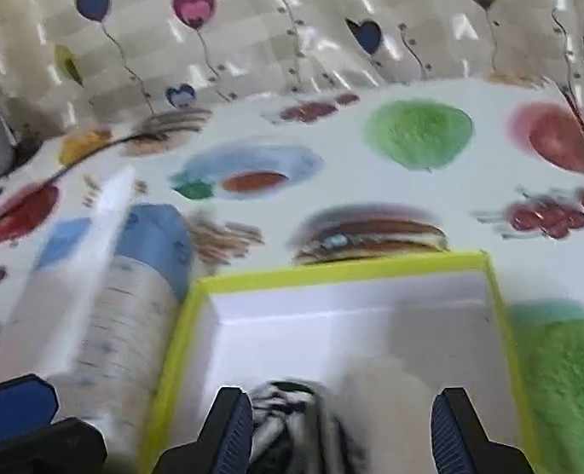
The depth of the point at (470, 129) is 38 centimetres.
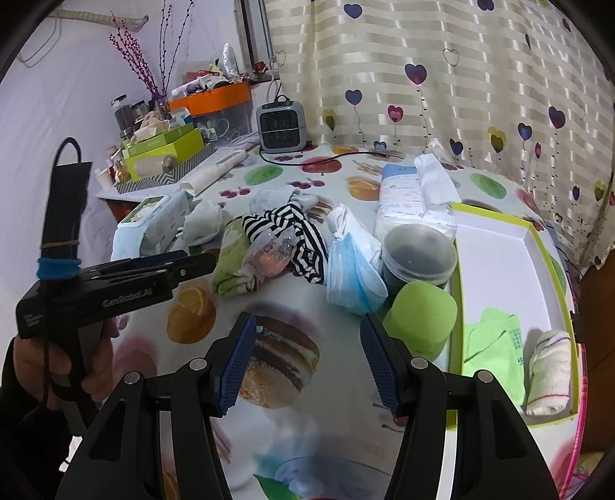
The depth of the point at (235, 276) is 23 centimetres.
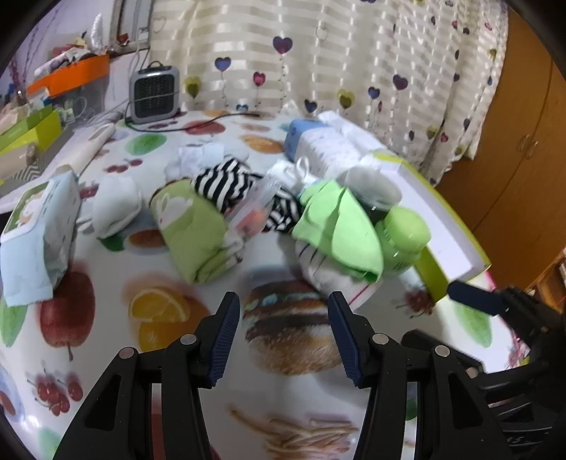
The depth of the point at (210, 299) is 16 centimetres.
